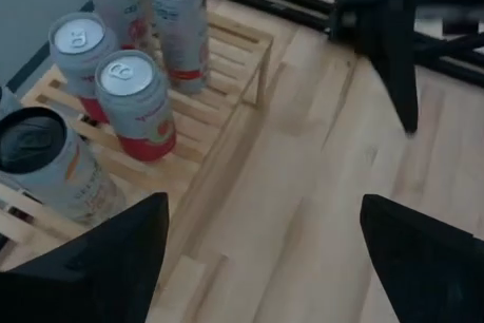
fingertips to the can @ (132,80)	24cm
